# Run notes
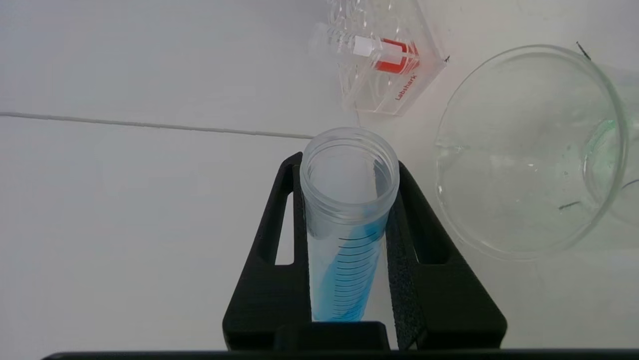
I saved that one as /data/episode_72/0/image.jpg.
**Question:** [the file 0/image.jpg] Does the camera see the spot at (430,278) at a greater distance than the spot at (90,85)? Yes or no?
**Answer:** No.

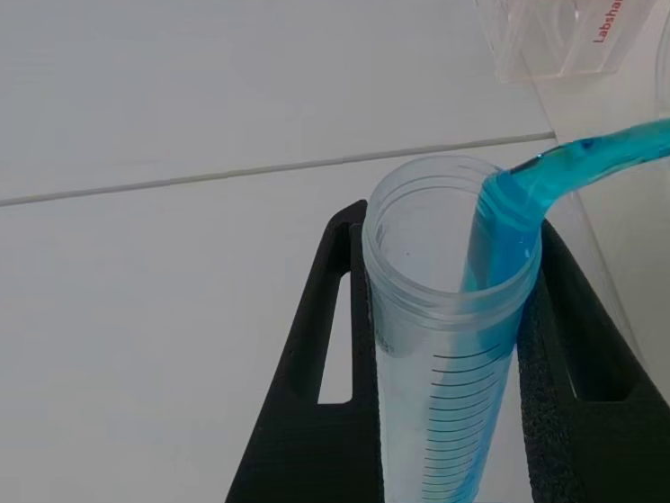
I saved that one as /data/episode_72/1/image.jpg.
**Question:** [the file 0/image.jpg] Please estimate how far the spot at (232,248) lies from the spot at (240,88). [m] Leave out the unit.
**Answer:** 0.23

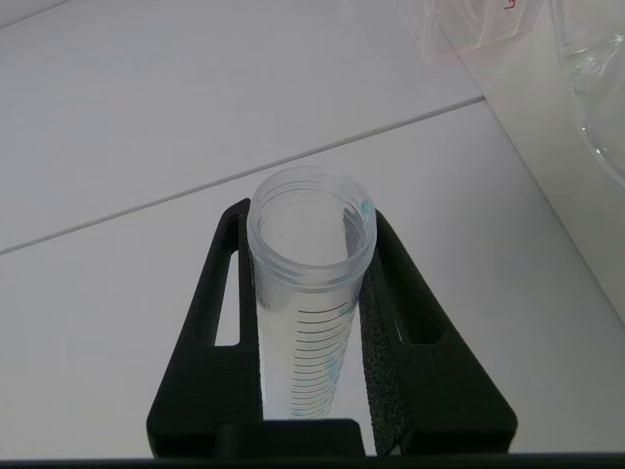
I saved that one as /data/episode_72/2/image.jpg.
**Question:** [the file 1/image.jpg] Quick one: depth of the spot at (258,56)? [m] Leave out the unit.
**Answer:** 0.49

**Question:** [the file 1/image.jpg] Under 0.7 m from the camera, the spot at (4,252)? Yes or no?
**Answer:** Yes.

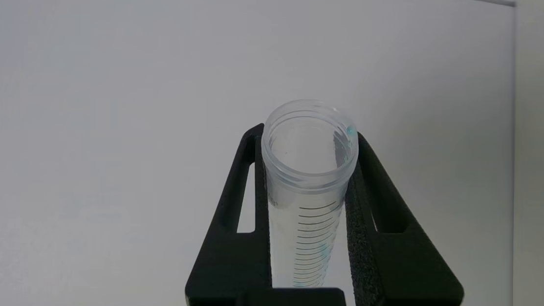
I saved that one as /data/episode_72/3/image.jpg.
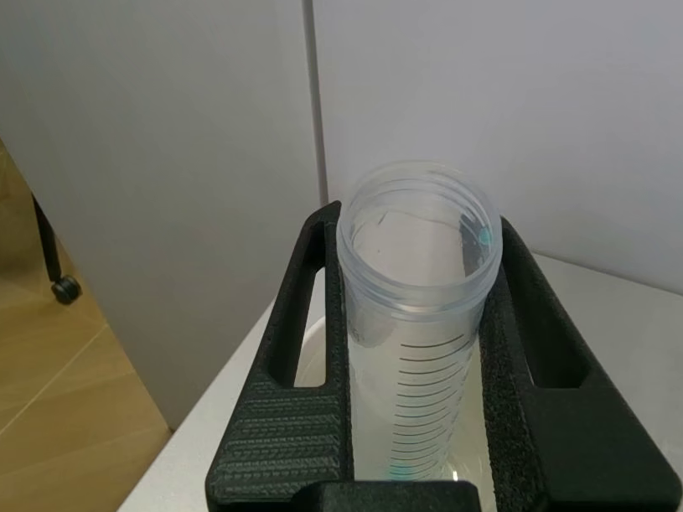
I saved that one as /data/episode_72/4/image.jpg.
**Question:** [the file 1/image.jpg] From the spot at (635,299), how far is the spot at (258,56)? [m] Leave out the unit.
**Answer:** 0.35

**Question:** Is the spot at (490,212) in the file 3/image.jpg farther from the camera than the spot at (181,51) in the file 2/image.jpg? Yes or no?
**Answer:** No.

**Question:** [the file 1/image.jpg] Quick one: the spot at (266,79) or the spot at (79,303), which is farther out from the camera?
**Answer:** spot at (266,79)

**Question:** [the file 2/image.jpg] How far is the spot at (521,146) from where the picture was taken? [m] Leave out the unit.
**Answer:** 0.38

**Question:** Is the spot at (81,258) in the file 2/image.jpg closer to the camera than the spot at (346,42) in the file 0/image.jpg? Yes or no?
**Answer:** No.

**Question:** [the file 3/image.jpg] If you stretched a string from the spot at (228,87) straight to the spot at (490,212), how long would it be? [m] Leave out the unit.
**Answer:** 0.30

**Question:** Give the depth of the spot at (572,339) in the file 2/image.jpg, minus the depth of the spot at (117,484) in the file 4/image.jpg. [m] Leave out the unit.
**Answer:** -0.82

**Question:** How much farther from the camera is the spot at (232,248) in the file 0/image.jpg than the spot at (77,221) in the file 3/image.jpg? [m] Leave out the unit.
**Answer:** 0.07

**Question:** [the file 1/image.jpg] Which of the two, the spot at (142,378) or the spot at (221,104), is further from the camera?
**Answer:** spot at (221,104)

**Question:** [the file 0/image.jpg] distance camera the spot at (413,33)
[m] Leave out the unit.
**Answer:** 0.33

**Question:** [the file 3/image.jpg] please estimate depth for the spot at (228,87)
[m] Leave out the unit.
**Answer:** 0.34

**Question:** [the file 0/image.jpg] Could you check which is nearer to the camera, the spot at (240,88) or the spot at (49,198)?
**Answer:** spot at (49,198)

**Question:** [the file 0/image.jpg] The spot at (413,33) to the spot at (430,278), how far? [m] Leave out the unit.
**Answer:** 0.31

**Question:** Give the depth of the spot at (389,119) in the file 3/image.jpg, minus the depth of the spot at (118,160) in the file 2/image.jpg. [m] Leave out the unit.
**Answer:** -0.14

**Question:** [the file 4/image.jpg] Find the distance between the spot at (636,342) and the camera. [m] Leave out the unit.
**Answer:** 0.27

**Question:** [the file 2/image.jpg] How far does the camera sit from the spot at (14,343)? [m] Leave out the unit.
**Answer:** 0.40

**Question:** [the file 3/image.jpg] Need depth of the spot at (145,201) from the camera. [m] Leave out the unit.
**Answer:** 0.32

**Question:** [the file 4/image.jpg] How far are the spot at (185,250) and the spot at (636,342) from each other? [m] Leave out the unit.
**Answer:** 0.47

